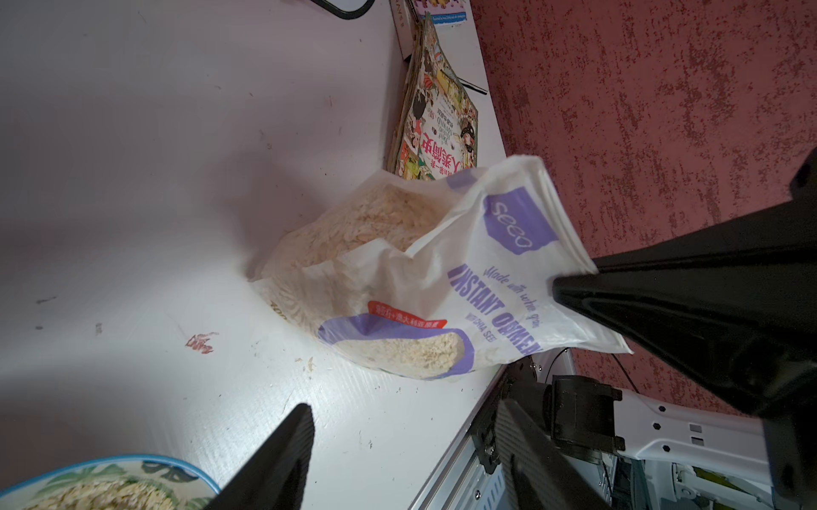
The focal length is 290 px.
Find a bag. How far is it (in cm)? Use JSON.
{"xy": [472, 224], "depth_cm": 11.4}
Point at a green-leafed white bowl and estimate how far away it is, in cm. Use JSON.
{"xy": [171, 475], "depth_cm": 13.5}
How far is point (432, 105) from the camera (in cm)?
38.7
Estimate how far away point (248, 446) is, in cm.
20.0
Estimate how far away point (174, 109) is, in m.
0.195
